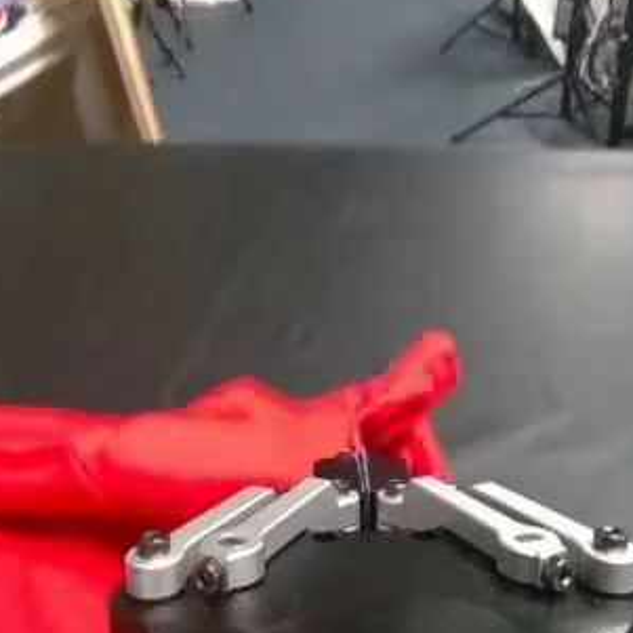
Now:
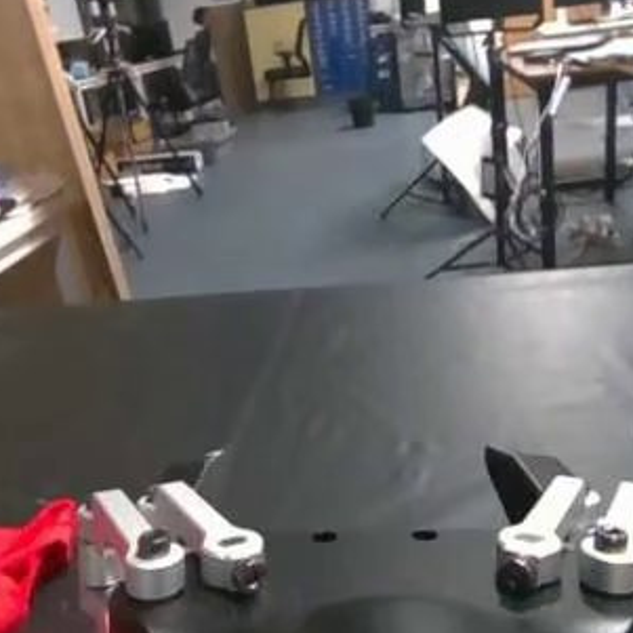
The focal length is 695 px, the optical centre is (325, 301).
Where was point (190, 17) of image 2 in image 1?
out of view
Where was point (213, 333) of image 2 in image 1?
[206, 194]
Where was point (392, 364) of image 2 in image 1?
[399, 257]
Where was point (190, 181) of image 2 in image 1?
out of view
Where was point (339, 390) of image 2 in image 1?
[333, 283]
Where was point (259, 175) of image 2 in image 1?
out of view
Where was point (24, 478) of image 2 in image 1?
out of view
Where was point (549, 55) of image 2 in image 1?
out of view
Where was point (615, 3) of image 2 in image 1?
out of view
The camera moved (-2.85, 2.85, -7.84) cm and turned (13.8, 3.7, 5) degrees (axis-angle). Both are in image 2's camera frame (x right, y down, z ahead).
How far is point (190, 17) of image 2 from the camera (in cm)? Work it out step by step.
In image 1: out of view, so can't triangulate
Estimated depth ~ 648.6 cm
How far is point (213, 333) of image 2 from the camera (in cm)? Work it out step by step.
In image 1: (206, 194)
Lens distortion: small
Corrected for the turn = (206, 194) rotated by (-13.8, -3.7, -5) degrees = (158, 375)
Shift in x = 158 - 213 = -55 px
Pixels from centre = 158 - 325 = -167 px
Depth = (focal length * move right - pixels from centre * move ahead) / shift = (695 * (-2.85) - (-167) * (-7.84)) / (-55) = (-1980.75 - 1309.28) / (-55) = -3290.03 / (-55) = 59.8 cm
